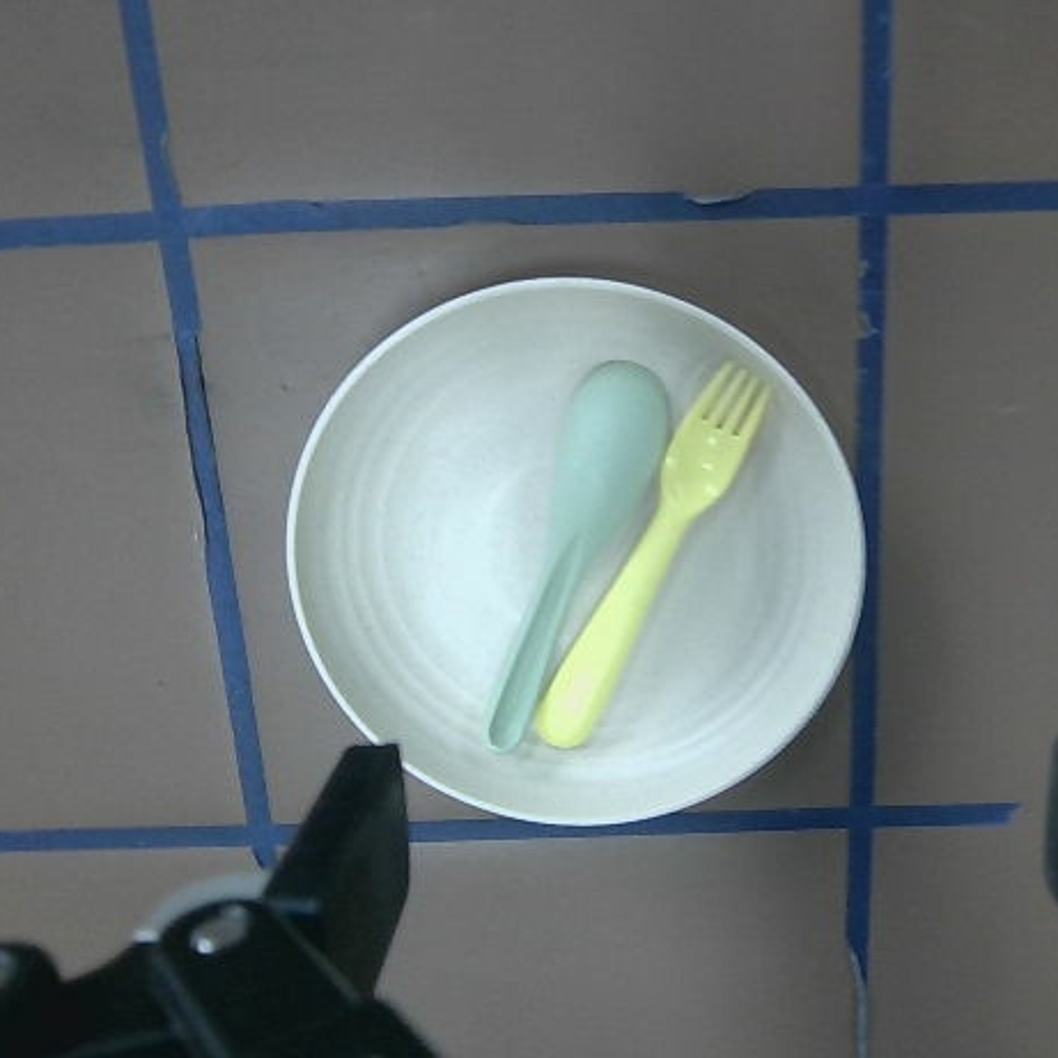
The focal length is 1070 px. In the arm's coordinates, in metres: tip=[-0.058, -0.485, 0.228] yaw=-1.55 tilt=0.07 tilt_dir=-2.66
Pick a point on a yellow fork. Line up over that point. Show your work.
Yellow fork: at (717, 428)
Going straight down, the gripper lands at: (674, 444)
Error right in the picture ≈ 0.014 m
Error up in the picture ≈ 0.006 m
Picture right, in the arm's axes = (cos(yaw), sin(yaw)) = (cos(-1.55), sin(-1.55)) = (0.021, -1.000)
Picture up, in the arm's axes = (-sin(yaw), cos(yaw)) = (1.000, 0.021)
Move = error right × picture right + error up × picture up = 0.014 × (0.021, -1.000) + 0.006 × (1.000, 0.021) = (0.006, -0.014) m
Goal = tip + move = (-0.058, -0.485) + (0.006, -0.014) = (-0.052, -0.499) m
Length of the move = √(0.006² + (-0.014)²) = 0.015 m
Lined up before moving (within 0.02 m)? 0.015 < 0.02, so yes
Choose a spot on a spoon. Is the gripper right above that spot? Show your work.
Spoon: at (616, 421)
Going straight down, the gripper lands at: (674, 444)
Error right in the picture ≈ -0.021 m
Error up in the picture ≈ 0.009 m
Picture right, in the arm's axes = (cos(yaw), sin(yaw)) = (cos(-1.55), sin(-1.55)) = (0.021, -1.000)
Picture up, in the arm's axes = (-sin(yaw), cos(yaw)) = (1.000, 0.021)
Move = error right × picture right + error up × picture up = -0.021 × (0.021, -1.000) + 0.009 × (1.000, 0.021) = (0.009, 0.021) m
Goal = tip + move = (-0.058, -0.485) + (0.009, 0.021) = (-0.049, -0.464) m
Length of the move = √(0.009² + 0.021²) = 0.023 m
Lined up (within 0.02 m)? 0.023 ≥ 0.02, so no
